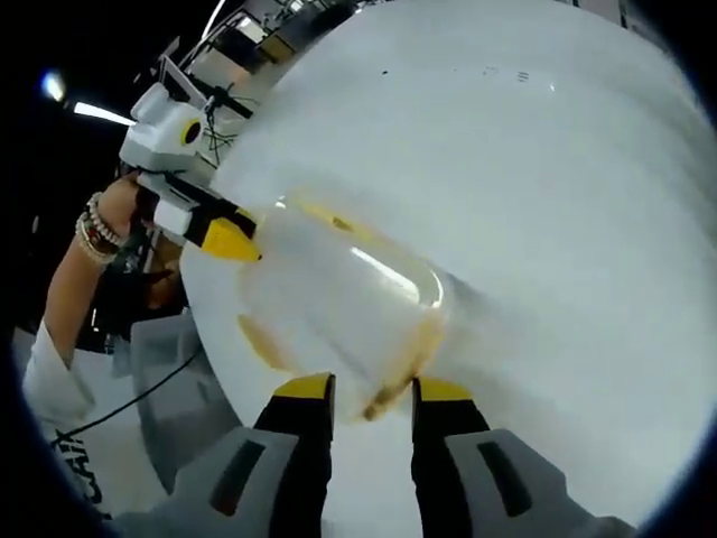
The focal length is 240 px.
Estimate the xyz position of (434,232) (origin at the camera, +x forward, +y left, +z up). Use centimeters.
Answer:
(19.1, -5.6, 3.4)

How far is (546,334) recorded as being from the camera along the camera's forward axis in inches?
5.10

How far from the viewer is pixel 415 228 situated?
201 millimetres

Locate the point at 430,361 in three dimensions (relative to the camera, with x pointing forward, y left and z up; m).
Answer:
(0.171, -0.049, -0.068)

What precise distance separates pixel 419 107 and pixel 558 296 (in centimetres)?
24.7

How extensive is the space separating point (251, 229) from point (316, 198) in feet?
0.32

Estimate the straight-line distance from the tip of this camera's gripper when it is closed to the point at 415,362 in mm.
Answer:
56

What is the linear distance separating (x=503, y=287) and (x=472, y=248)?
0.04 metres

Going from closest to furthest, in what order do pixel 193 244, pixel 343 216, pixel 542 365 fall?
pixel 542 365 → pixel 343 216 → pixel 193 244

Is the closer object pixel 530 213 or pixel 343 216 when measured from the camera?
pixel 530 213

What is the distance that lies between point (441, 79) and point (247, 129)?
570mm

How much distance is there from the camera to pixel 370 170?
24.2cm

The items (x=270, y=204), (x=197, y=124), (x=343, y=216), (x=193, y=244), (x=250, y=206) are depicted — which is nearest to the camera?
(x=197, y=124)

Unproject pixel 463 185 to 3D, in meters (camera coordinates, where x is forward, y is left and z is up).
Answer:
(0.185, -0.083, 0.076)

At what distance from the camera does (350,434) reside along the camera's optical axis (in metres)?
0.19

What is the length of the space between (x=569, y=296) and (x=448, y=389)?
121 mm

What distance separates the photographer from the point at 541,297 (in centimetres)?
13.7

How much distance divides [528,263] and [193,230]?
25.1 cm

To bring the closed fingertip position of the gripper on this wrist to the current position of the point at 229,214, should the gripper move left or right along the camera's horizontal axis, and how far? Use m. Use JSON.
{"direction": "left", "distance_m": 0.145}

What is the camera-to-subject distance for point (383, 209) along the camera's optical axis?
22.3 cm

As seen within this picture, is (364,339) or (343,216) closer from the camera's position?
(364,339)

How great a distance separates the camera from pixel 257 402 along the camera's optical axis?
0.868 feet

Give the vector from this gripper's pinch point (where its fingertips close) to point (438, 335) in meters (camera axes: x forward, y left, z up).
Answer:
(0.044, -0.043, 0.008)

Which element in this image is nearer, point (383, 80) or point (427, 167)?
point (427, 167)

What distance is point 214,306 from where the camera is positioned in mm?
375

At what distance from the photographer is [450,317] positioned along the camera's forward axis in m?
0.17

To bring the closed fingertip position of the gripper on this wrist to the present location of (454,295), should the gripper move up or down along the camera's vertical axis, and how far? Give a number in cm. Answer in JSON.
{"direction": "up", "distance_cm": 3.9}
